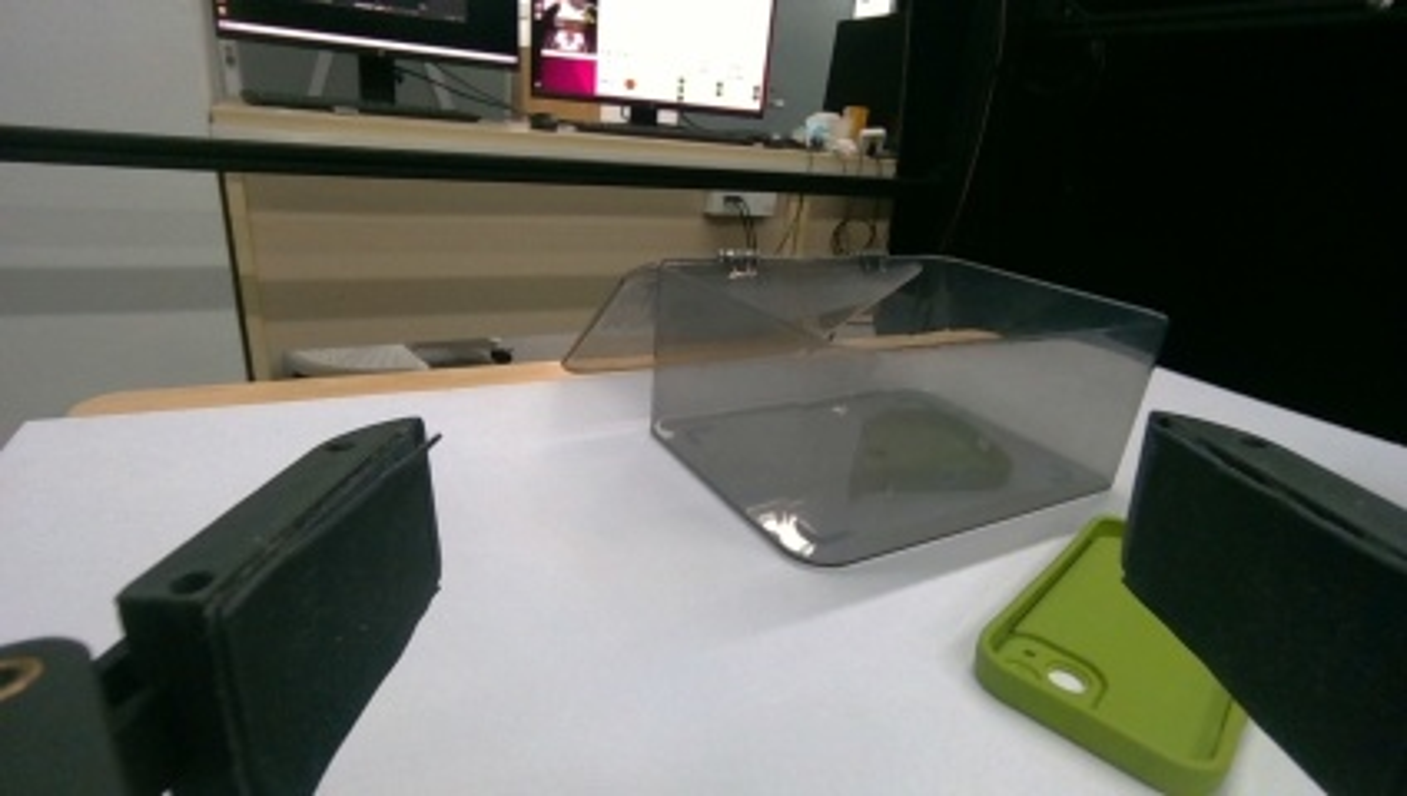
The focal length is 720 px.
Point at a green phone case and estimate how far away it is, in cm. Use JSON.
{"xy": [1086, 664], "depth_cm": 26.0}
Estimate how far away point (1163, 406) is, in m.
0.539
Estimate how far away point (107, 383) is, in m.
1.214
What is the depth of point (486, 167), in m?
1.100
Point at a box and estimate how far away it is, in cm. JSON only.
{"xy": [897, 399], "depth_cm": 28.5}
